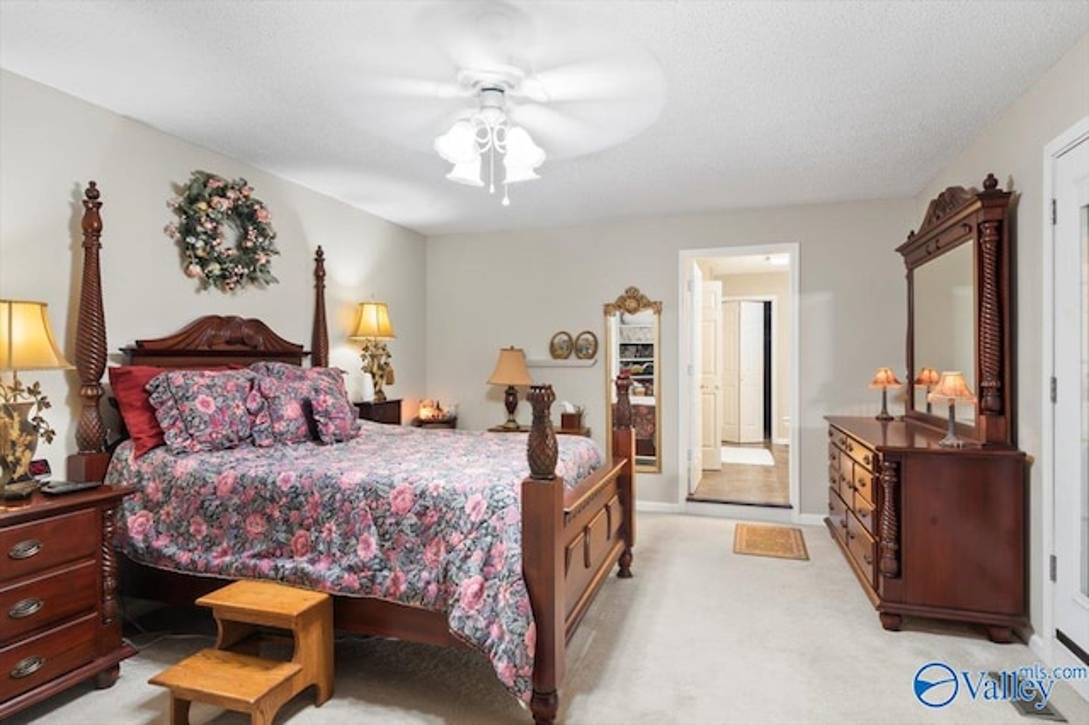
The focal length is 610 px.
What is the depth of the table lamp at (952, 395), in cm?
294.3
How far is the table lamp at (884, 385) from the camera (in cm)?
414.1
